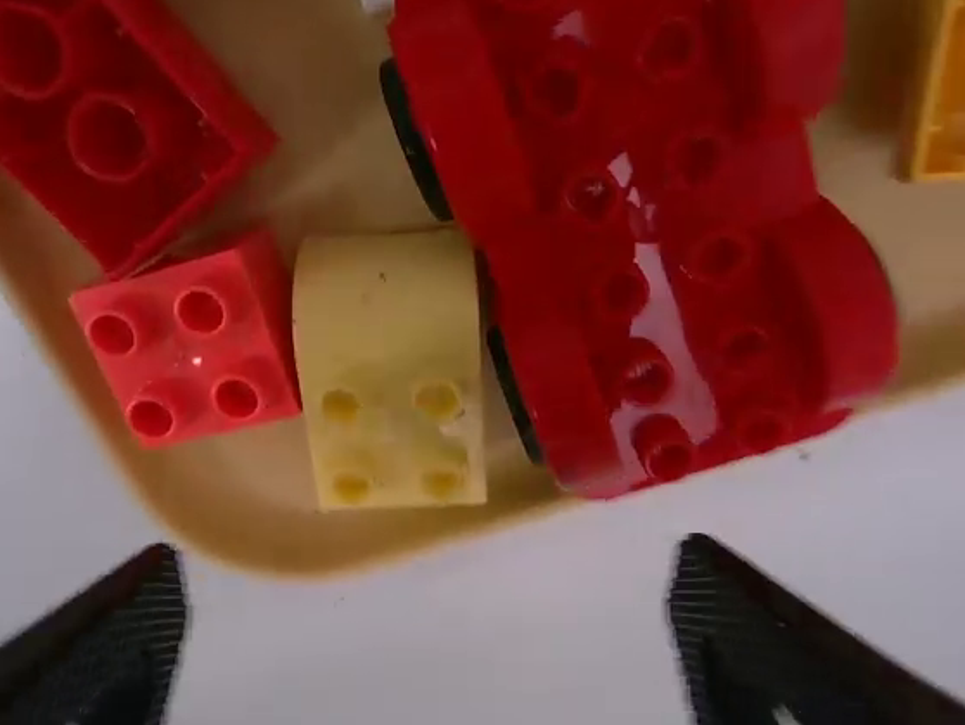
Q: Looking at this frame, how far are the fingertips from the long red block at pixel (68, 75) (cm)?
A: About 9.3 centimetres from the long red block at pixel (68, 75).
Q: Looking at this frame, how far are the fingertips from the small red block at pixel (189, 338) (cm)?
A: About 6.1 centimetres from the small red block at pixel (189, 338).
